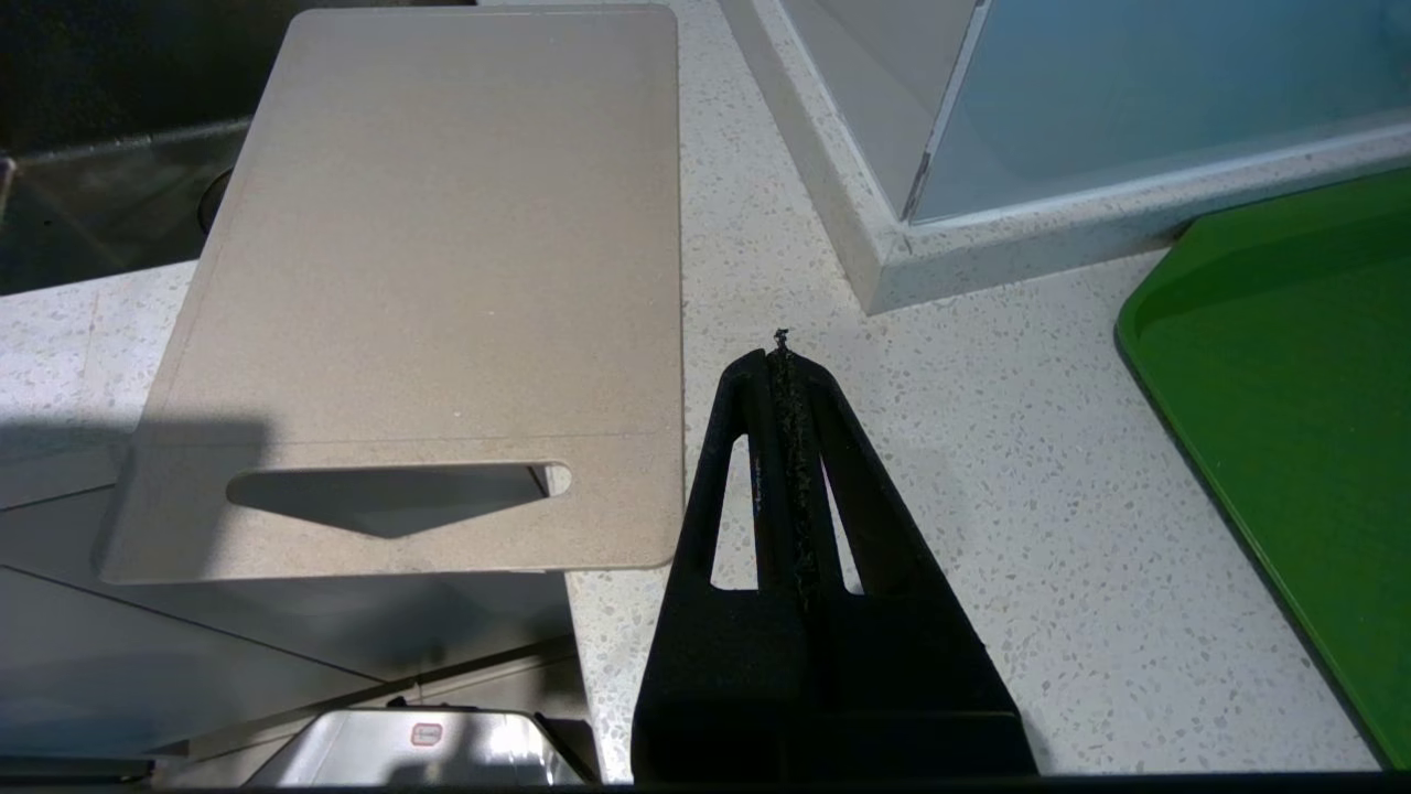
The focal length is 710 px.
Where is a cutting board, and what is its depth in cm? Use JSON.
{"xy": [423, 356], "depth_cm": 34.7}
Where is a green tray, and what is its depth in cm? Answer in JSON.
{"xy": [1266, 315], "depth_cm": 35.7}
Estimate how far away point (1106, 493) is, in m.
0.312
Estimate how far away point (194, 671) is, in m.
0.739
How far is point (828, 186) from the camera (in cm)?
36.4
